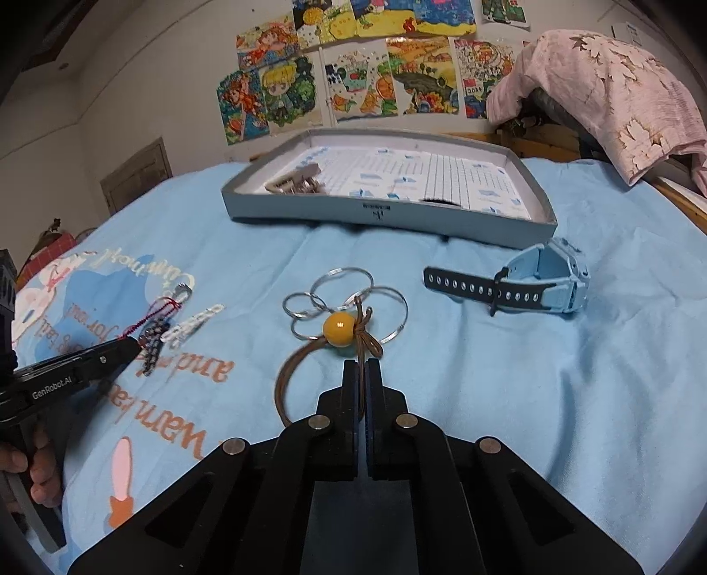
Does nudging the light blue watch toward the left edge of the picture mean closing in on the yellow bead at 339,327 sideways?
yes
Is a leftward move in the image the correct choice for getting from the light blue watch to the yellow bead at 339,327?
yes
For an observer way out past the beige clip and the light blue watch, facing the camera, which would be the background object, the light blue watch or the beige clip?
the light blue watch
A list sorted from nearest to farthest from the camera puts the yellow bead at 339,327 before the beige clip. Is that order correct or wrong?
correct
